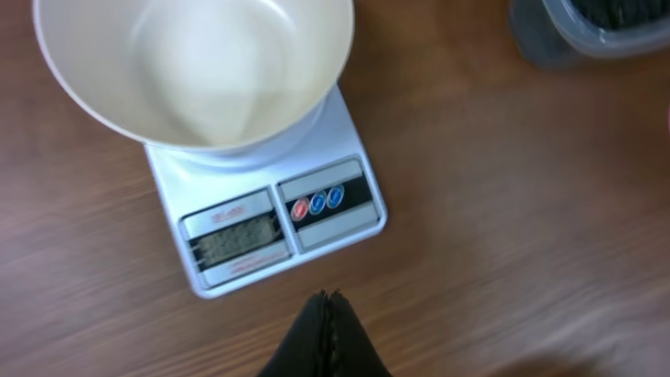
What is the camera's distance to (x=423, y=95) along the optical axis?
0.32 meters

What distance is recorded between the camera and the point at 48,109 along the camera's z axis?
0.895 ft

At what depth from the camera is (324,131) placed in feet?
0.91

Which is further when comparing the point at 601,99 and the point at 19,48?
the point at 601,99

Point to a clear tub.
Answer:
(595, 28)

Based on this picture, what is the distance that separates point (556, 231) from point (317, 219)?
0.720 ft

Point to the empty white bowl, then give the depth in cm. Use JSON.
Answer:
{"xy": [194, 59], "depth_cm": 25.3}

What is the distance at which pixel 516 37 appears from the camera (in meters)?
0.34

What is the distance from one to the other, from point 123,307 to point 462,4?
0.40m

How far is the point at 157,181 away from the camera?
0.839 feet

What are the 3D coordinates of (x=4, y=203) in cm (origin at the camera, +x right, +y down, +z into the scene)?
(-24.3, 1.1, 25.8)

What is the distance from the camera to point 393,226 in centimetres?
30.0

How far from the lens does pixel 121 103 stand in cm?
21.6

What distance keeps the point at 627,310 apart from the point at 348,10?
13.85 inches

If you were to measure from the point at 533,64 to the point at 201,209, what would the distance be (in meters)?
0.33

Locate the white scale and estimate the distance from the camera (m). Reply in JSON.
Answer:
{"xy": [268, 221], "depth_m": 0.264}

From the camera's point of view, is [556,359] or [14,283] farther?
[556,359]

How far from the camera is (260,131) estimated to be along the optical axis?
0.808 feet

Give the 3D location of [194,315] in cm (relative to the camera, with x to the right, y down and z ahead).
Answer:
(-10.5, 9.5, 26.5)
